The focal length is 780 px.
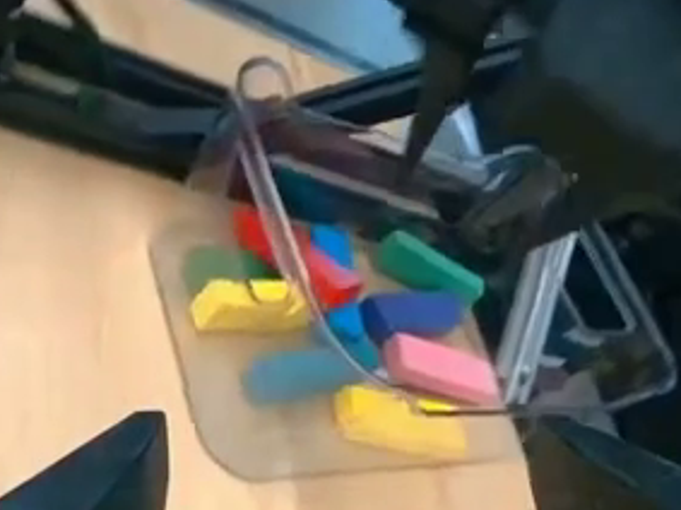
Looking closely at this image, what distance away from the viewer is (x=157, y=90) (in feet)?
1.47

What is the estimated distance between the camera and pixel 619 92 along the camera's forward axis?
8.30 inches

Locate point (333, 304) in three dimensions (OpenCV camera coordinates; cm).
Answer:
(-0.5, 2.8, 43.1)

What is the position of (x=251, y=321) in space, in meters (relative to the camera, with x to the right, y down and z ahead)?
(-0.046, 0.034, 0.391)

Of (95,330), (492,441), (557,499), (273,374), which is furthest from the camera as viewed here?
(492,441)

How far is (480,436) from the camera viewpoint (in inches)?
18.69

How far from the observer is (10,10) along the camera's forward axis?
13.57 inches

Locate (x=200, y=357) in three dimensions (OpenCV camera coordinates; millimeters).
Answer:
(-68, 50, 371)

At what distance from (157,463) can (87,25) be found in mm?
378

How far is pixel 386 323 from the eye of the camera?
452 millimetres

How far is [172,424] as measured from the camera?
339 millimetres

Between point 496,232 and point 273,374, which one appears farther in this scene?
point 496,232

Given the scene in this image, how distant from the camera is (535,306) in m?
0.52

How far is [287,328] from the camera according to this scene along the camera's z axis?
15.89 inches

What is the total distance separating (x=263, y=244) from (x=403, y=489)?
0.15m

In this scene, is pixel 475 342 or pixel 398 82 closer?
pixel 398 82

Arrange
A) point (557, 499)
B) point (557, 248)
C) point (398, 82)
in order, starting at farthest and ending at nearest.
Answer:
point (557, 248) > point (398, 82) > point (557, 499)

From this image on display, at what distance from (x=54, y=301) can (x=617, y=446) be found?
292 millimetres

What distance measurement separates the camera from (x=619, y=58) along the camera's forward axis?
21.2 centimetres

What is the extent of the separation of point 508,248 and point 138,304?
279mm

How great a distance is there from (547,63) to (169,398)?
0.726ft

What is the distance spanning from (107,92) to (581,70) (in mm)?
291
